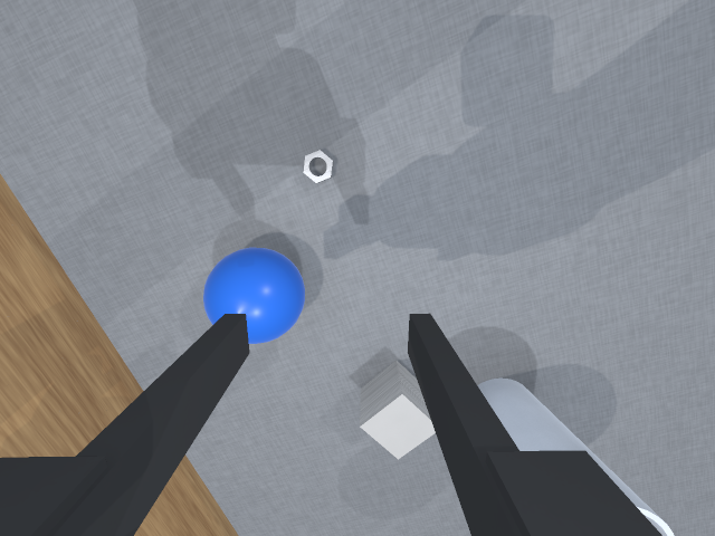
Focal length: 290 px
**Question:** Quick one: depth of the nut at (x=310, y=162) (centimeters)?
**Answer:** 20.3

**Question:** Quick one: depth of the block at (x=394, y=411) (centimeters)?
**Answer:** 21.8

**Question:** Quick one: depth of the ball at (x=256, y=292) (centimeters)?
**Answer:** 17.4

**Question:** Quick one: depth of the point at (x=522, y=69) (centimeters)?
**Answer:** 19.3

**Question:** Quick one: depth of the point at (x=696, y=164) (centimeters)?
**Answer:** 20.6

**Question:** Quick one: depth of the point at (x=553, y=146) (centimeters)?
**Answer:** 20.5

